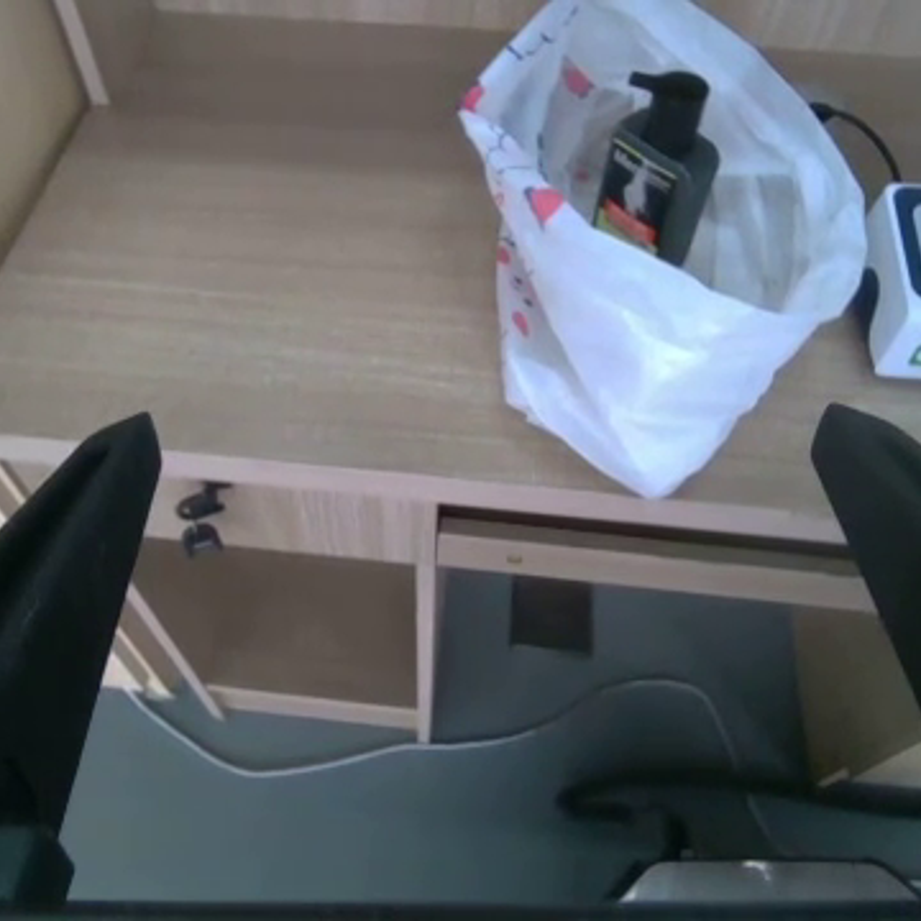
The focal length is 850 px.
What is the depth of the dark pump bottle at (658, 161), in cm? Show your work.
Real span: about 6.4 cm
Endpoints: (612, 148), (713, 177)
Apparent span = sqrt((713 - 612)^2 + (177 - 148)^2) = 105 px
Distance = focal length * real span / apparent span = 850 * 6.4 / 105 = 51.8 cm
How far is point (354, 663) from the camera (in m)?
1.056
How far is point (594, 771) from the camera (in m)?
1.096
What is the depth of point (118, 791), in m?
1.093
